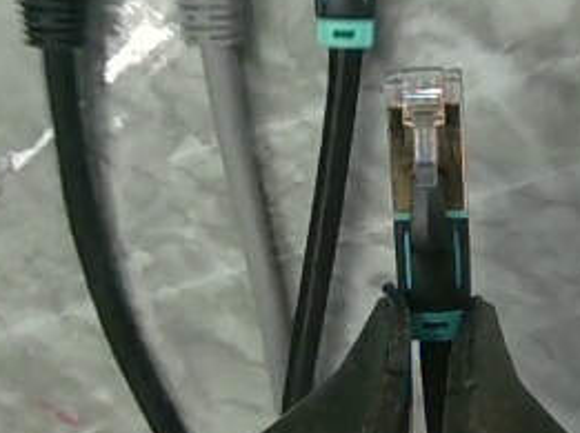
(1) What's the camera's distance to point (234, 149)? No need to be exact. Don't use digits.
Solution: eight inches
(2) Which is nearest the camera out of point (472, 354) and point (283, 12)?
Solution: point (472, 354)
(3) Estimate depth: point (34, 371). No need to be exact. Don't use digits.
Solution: nine inches
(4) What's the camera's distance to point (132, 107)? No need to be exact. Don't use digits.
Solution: eight inches
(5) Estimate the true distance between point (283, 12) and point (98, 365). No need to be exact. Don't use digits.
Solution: four inches
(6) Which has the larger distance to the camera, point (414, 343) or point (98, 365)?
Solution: point (98, 365)
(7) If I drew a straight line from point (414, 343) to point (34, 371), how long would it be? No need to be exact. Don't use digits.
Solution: five inches
